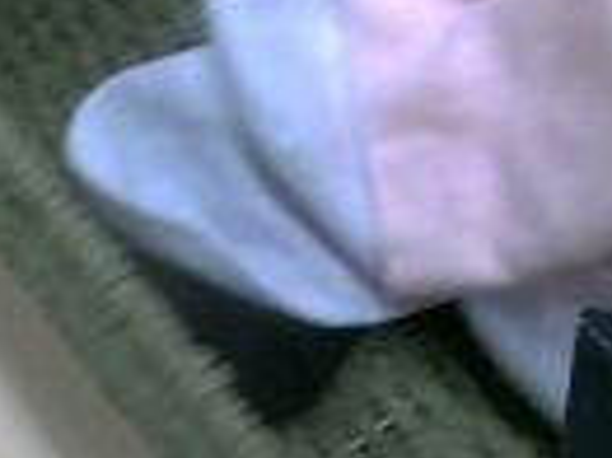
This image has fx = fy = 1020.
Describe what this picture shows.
A blurry close-up shows soft pale blue and pink fabric resting in what looks like a green woven basket, with a dark area beneath it and a dark object at the right edge.

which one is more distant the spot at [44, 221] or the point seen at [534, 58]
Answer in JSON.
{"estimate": "point seen at [534, 58]"}

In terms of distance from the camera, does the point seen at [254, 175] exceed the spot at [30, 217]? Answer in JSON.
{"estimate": true}

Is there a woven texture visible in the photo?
Yes, a woven texture is visible.

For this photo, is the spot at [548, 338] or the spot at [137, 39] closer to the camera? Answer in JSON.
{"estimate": "spot at [548, 338]"}

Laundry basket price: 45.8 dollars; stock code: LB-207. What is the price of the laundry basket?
45.8 dollars

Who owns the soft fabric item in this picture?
The photo can't tell us who owns it.

